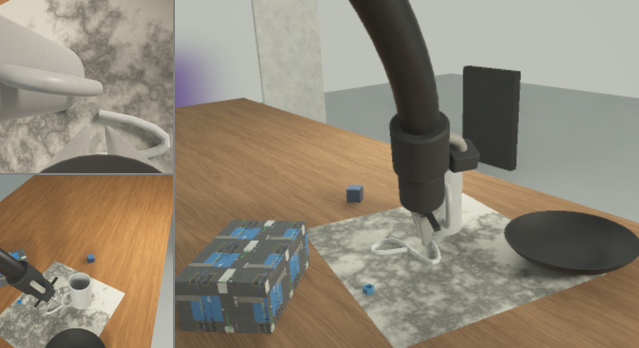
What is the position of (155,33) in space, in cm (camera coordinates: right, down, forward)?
(5.7, -4.4, 12.4)

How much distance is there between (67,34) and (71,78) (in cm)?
10.4

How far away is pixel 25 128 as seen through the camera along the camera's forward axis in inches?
7.13

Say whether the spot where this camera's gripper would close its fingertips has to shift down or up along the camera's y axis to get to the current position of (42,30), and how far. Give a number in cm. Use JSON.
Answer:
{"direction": "up", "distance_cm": 10.0}

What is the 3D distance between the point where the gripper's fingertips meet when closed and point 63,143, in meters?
0.046

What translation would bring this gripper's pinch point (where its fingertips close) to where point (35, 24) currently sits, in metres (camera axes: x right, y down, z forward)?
(-0.068, -0.108, 0.049)

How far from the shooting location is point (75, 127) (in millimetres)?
153

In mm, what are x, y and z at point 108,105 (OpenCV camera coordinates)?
(20, 17, 139)

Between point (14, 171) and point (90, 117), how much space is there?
0.388ft

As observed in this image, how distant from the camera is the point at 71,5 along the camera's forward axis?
0.161 meters

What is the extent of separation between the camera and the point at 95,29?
148mm

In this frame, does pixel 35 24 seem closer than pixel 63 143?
No

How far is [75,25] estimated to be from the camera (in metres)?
0.158

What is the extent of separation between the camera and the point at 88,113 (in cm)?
14.8

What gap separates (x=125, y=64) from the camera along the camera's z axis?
0.134m

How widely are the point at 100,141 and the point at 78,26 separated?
4.44 inches

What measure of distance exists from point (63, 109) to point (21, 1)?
0.144m

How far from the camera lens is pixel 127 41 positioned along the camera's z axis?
13.4cm

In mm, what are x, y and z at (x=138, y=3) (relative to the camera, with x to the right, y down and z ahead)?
(45, -72, 131)

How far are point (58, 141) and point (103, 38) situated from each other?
0.112 metres

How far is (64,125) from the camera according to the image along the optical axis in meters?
0.159

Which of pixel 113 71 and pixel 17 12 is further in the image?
pixel 17 12

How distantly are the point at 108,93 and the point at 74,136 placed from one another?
0.180ft
